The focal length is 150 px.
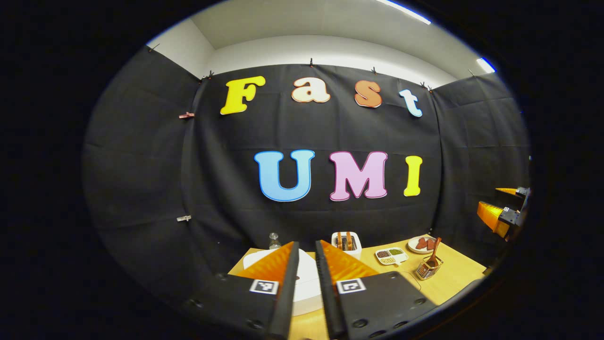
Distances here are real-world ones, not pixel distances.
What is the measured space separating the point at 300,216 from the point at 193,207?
2.196 ft

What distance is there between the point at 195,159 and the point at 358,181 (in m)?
0.981

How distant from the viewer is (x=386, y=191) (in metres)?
0.782

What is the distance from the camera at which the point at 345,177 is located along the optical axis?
2.588 ft

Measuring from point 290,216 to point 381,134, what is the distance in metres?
0.754

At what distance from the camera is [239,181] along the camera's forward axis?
2.548ft

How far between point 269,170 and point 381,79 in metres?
1.113

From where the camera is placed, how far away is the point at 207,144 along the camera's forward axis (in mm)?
762

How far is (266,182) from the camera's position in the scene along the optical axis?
2.572 feet

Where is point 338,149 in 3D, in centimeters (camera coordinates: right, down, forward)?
(19.2, -14.8, 79.7)

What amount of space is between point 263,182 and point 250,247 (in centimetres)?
47.5

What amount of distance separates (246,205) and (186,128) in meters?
0.703

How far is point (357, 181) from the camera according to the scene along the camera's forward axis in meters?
0.789

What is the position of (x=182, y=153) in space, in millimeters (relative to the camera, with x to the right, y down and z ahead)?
(-758, -147, 724)

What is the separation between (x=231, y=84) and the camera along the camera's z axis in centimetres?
78.7

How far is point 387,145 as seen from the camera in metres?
0.788

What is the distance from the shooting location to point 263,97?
2.602ft

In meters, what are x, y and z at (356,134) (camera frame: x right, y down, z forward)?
(0.307, -0.257, 0.801)

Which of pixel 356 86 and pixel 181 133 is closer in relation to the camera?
pixel 181 133
